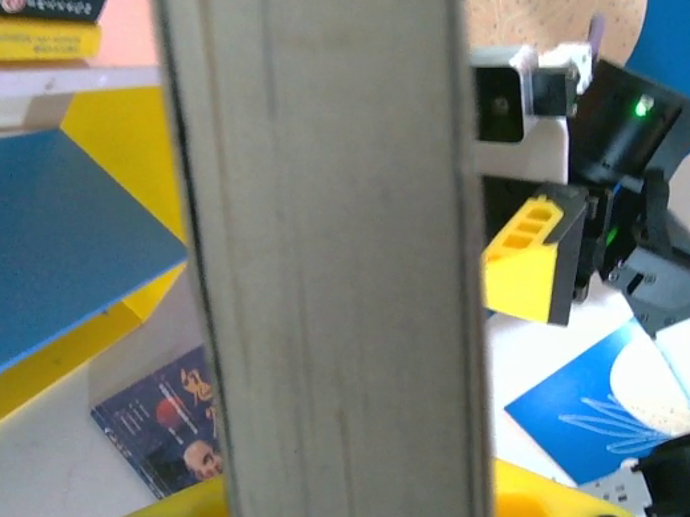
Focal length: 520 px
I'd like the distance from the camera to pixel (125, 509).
roughly 49.8 cm
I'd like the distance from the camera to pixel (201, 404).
roughly 60.4 cm
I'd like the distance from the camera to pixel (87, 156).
roughly 57.9 cm
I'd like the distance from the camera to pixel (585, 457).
roughly 77.8 cm
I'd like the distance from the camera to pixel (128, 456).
roughly 52.8 cm
